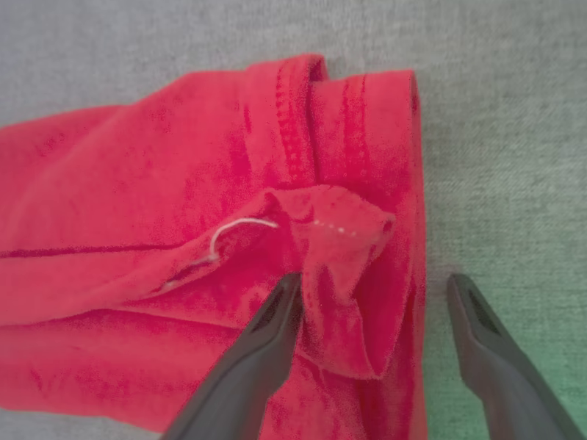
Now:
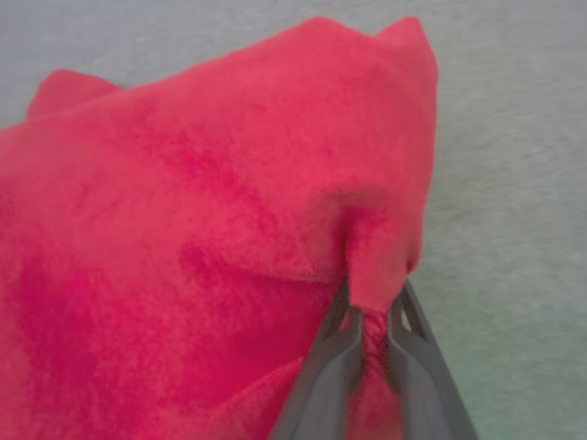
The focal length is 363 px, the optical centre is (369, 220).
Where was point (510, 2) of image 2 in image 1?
out of view
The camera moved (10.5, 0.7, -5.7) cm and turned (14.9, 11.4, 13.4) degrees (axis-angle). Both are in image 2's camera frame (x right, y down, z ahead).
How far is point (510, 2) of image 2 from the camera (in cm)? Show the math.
Same point in image 1: out of view, so can't triangulate
Estimated depth ≈ 18.8 cm
